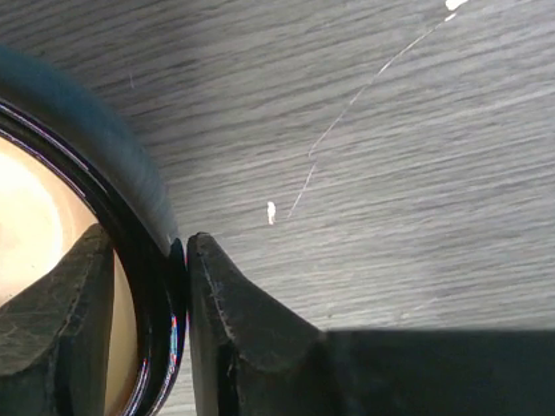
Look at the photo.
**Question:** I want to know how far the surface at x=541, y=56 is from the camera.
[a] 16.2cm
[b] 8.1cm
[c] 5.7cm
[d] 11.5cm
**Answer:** [a] 16.2cm

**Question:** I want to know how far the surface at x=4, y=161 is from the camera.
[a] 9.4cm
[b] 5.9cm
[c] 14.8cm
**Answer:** [c] 14.8cm

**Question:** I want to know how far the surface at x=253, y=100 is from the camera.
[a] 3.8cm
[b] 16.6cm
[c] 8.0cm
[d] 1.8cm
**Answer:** [b] 16.6cm

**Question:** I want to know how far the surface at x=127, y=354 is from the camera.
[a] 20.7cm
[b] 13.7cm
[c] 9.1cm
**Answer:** [b] 13.7cm

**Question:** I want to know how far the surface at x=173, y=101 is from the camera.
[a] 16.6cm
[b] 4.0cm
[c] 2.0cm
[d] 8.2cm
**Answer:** [a] 16.6cm

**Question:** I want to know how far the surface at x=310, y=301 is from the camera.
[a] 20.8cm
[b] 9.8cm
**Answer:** [a] 20.8cm

